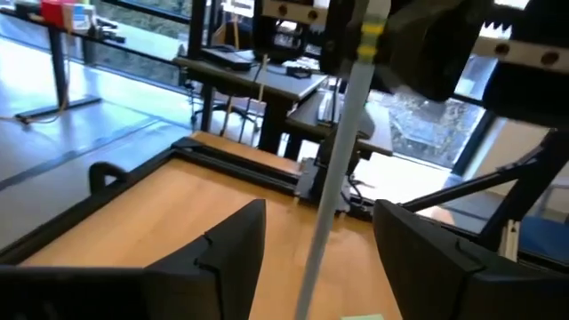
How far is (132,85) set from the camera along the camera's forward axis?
11.309 ft

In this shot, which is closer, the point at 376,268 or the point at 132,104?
the point at 376,268

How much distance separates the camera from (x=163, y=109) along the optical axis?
3.07 m

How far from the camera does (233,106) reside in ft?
9.74

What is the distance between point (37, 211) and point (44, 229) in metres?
1.52

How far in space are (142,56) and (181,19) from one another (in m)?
1.66

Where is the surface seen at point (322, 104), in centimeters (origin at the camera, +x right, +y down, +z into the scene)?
(13.4, -22.4, 110.4)

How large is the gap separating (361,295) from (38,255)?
0.46m

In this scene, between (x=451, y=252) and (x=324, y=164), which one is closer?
(x=451, y=252)

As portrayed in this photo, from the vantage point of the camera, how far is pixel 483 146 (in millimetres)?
2982

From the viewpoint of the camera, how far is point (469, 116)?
3084 mm

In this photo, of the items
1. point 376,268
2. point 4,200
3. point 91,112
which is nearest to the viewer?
point 376,268

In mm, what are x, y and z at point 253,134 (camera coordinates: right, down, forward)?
(-330, -280, 2854)

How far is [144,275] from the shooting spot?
0.114ft

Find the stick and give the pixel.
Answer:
[342,151]

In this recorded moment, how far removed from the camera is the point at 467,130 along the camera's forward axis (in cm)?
314.2

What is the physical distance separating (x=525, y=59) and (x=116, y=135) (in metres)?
2.74

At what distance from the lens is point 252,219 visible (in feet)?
0.28
